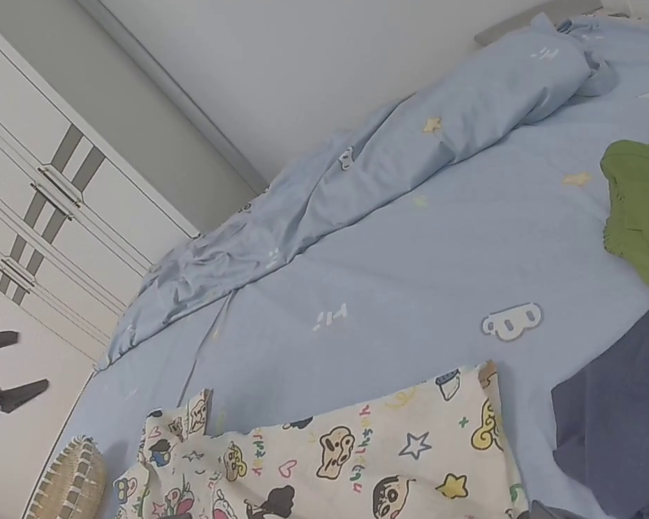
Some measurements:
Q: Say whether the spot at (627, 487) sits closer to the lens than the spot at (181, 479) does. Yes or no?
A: yes
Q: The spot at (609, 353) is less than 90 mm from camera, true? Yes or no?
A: no
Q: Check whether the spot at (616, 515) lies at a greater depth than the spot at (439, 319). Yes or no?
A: no
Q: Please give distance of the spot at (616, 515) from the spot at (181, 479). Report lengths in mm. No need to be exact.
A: 437 mm
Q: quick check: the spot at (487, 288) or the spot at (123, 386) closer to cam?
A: the spot at (487, 288)
